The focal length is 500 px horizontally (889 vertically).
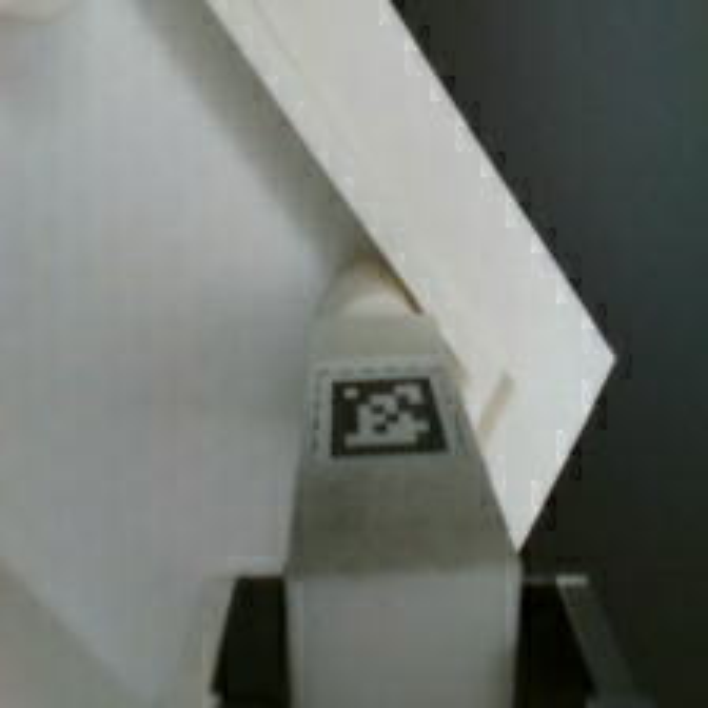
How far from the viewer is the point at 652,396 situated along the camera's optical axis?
0.542ft

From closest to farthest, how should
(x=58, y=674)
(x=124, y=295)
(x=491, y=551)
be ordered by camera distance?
(x=491, y=551)
(x=124, y=295)
(x=58, y=674)

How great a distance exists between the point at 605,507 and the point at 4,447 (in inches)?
7.64

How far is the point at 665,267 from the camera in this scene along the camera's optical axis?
0.158 meters

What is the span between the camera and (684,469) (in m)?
0.170

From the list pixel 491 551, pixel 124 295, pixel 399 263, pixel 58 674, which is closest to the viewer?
pixel 491 551

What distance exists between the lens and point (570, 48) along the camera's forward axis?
0.146m

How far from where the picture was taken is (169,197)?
144 millimetres

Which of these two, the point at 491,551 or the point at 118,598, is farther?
the point at 118,598

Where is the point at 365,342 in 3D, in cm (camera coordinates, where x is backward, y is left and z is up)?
(-9.9, -0.1, 0.1)

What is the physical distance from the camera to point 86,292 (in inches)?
5.79

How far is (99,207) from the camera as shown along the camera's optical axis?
0.143 m

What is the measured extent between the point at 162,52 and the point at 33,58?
35 millimetres

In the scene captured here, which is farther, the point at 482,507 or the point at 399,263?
the point at 399,263

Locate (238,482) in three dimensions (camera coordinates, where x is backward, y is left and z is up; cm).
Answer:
(-16.0, 3.9, -2.4)

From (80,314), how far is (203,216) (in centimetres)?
4.1

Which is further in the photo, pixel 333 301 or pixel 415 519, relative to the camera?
pixel 333 301

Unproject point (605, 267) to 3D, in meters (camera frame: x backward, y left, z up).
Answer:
(-0.157, -0.077, 0.014)

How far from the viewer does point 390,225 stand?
123mm

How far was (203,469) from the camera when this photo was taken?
159 mm

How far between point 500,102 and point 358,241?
48mm

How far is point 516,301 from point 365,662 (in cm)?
8.2
